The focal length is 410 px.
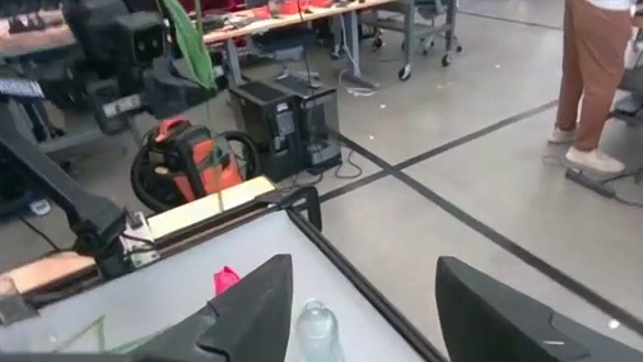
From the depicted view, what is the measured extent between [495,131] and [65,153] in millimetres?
3224

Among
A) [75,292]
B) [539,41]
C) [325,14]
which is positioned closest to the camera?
[75,292]

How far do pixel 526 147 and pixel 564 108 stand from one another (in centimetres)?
32.6

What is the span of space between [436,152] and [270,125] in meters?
1.159

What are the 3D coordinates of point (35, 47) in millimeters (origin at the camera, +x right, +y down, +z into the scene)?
(-1570, -728, 2288)

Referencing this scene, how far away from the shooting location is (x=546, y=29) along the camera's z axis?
5027 millimetres

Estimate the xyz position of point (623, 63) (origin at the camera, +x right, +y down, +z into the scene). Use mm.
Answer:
(1582, -617, 2140)

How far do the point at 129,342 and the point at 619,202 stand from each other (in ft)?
8.125

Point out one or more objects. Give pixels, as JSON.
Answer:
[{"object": "clear glass vase", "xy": [316, 338]}]

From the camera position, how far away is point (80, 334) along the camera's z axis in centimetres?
69.2

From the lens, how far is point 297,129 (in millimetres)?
2568

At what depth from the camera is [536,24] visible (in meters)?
5.216

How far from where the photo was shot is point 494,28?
5.231 metres

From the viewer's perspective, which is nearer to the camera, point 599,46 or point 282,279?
point 282,279

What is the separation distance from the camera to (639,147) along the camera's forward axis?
8.550 ft

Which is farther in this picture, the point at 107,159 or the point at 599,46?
the point at 107,159

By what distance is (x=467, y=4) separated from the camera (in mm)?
6155

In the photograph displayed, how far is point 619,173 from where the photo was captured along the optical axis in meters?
2.409
